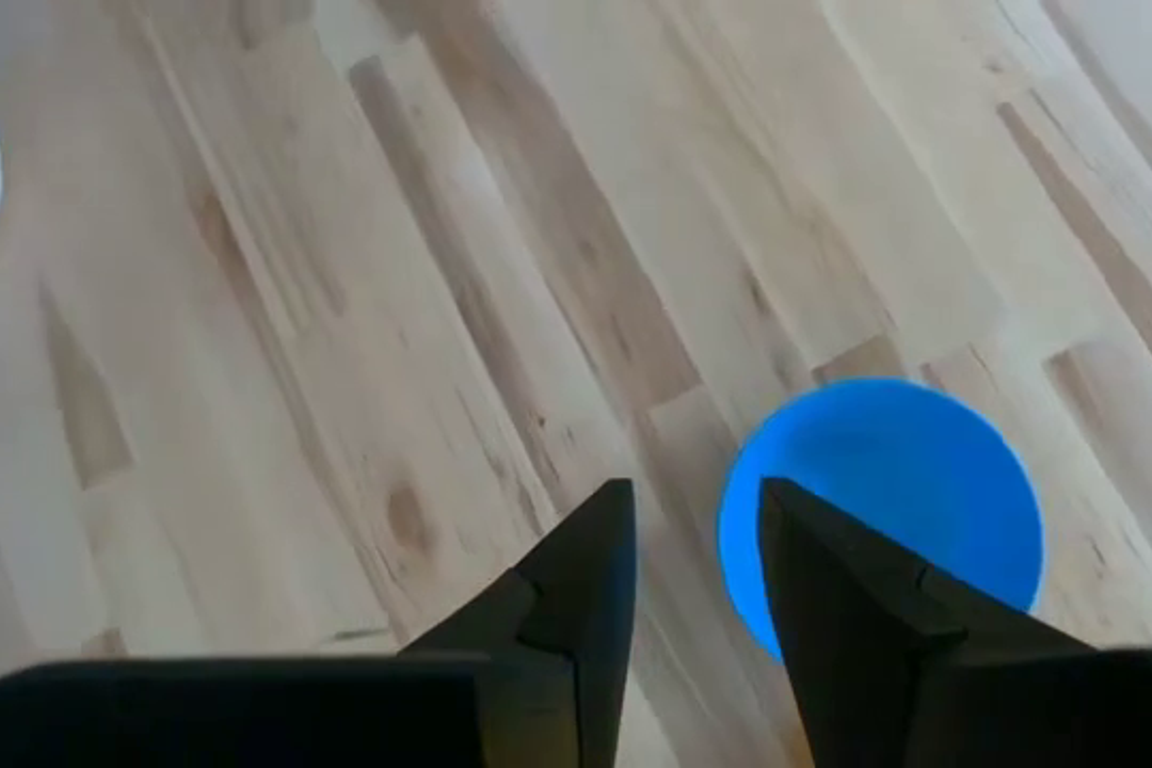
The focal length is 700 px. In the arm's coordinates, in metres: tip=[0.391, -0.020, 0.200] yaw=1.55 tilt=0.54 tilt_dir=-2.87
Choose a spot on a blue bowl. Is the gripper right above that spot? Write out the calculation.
Blue bowl: pixel (894, 513)
Going straight down, the gripper lands at: (744, 498)
Error right in the picture ≈ 0.066 m
Error up in the picture ≈ -0.006 m
Picture right, in the arm's axes = (cos(yaw), sin(yaw)) = (cos(1.55), sin(1.55)) = (0.021, 1.000)
Picture up, in the arm's axes = (-sin(yaw), cos(yaw)) = (-1.000, 0.021)
Move = error right × picture right + error up × picture up = 0.066 × (0.021, 1.000) + (-0.006) × (-1.000, 0.021) = (0.007, 0.066) m
Target = tip + move = (0.391, -0.020) + (0.007, 0.066) = (0.398, 0.046) m
Distance to move = √(0.007² + 0.066²) = 0.066 m
Lined up (within 0.02 m)? 0.066 ≥ 0.02, so no
